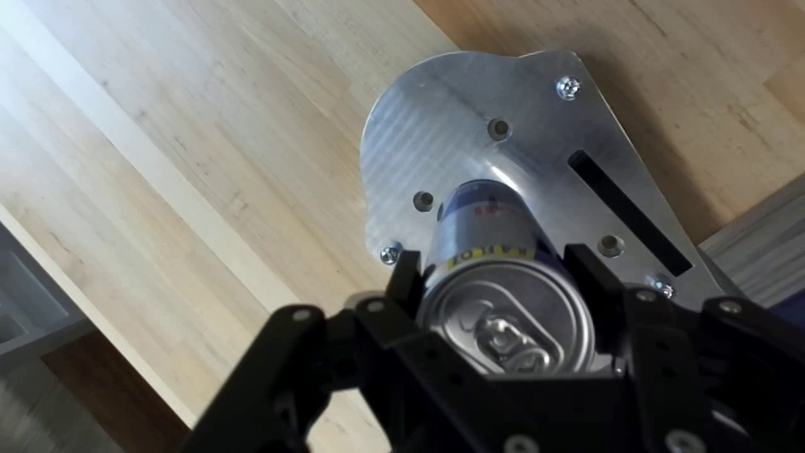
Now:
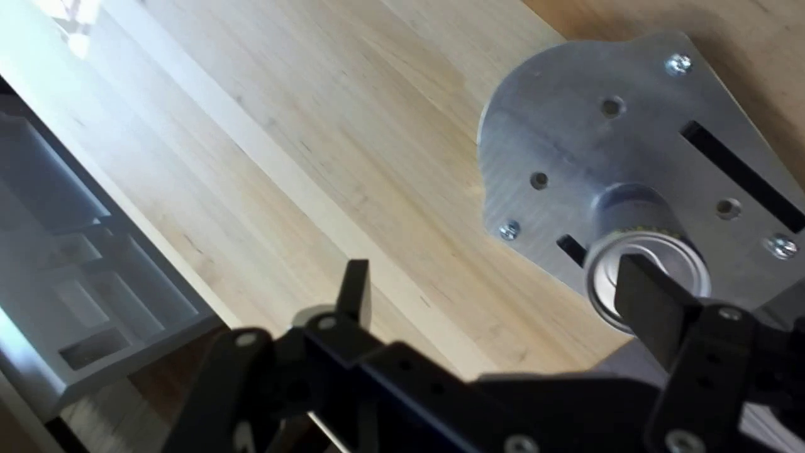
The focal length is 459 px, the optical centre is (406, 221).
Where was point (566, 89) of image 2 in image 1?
[453, 104]
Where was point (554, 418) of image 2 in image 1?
on the gripper
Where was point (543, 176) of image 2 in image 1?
[429, 196]
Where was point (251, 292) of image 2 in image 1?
[127, 299]
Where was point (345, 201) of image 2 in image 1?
[225, 207]
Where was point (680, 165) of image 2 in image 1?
[567, 196]
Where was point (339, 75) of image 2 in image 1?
[216, 66]
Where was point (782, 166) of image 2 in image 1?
[667, 205]
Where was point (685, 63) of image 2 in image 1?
[574, 87]
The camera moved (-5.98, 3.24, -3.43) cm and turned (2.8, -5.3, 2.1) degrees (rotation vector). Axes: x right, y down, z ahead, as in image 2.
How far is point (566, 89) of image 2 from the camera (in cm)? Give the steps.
In image 1: (453, 104)
Lens distortion: small
Without the rotation = (453, 104) rotated by (-2.8, 5.3, -2.1) degrees = (492, 124)
Shift in x = 492 - 566 = -74 px
Pixels from centre = 492 - 406 = 86 px
Depth = (focal length * move right - pixels from centre * move ahead) / shift = (459 * (-5.98) - 86 * (-3.43)) / (-74) = (-2744.82 - (-294.98)) / (-74) = -2449.84 / (-74) = 33.1 cm
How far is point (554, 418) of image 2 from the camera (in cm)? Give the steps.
In image 1: it moves with the camera, so can't triangulate
Depth by eye ~ 8.4 cm
